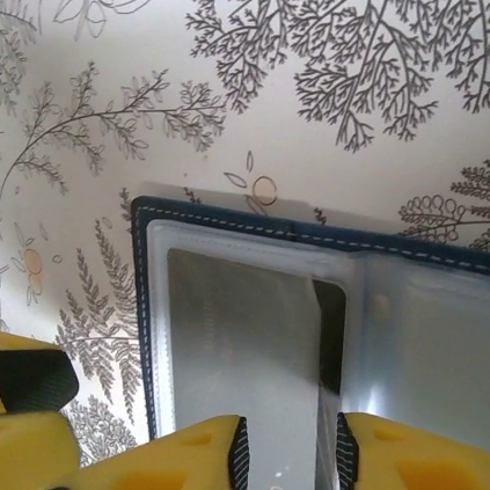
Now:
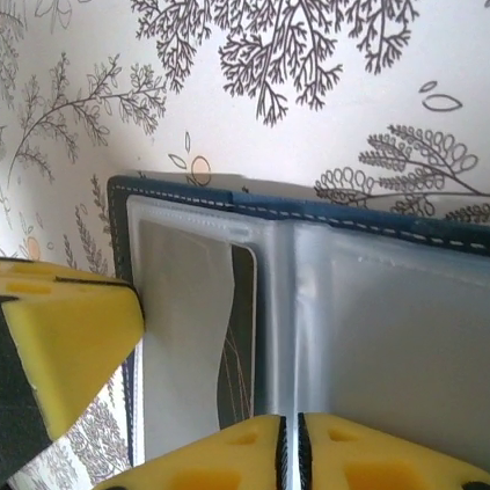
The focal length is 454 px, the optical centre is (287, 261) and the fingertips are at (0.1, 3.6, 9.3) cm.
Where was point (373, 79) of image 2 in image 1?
[471, 117]
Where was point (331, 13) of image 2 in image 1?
[429, 53]
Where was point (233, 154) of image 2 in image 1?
[305, 177]
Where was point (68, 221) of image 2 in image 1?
[85, 235]
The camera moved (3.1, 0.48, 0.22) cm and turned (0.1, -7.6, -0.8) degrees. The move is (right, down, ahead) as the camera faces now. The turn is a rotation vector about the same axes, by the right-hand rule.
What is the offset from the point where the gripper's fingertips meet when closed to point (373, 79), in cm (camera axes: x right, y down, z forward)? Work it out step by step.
Same point in image 1: (471, 117)
Lens distortion: small
With the camera's turn undone = (471, 117) rotated by (-0.1, 7.6, 0.8) degrees = (548, 111)
Parallax in x = 548 - 373 = 175 px
Pixels from centre = 548 - 287 = 261 px
Depth = (focal length × move right - pixels from centre × move ahead) / parallax = (454 × 3.1 - 261 × 0.22) / 175 = (1407.4 - 57.42) / 175 = 1349.98 / 175 = 7.7 cm
Right of the camera = (x - centre x) × depth / focal length = (373 - 287) × 7.7 / 454 = 1.5 cm
Down from the camera = (y - centre y) × depth / focal length = (79 - 261) × 7.7 / 454 = -3.1 cm
Offset = (right, down, depth) - fingertips = (1.5, -3.1, 7.7) - (0.1, 3.6, 9.3) = (1.4, -6.7, -1.6) cm
Between the fingers? no
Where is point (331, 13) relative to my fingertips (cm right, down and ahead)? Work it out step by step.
Same point in image 1: (429, 53)
Lens distortion: small
With the camera's turn undone = (429, 53) rotated by (-0.1, 7.6, 0.8) degrees = (501, 45)
Parallax in x = 501 - 331 = 170 px
Pixels from centre = 501 - 287 = 214 px
Depth = (focal length × move right - pixels from centre × move ahead) / parallax = (454 × 3.1 - 214 × 0.22) / 170 = (1407.4 - 47.08) / 170 = 1360.32 / 170 = 8.0 cm
Right of the camera = (x - centre x) × depth / focal length = (331 - 287) × 8.0 / 454 = 0.8 cm
Down from the camera = (y - centre y) × depth / focal length = (13 - 261) × 8.0 / 454 = -4.4 cm
Offset = (right, down, depth) - fingertips = (0.8, -4.4, 8.0) - (0.1, 3.6, 9.3) = (0.7, -8.0, -1.3) cm
Between the fingers? no
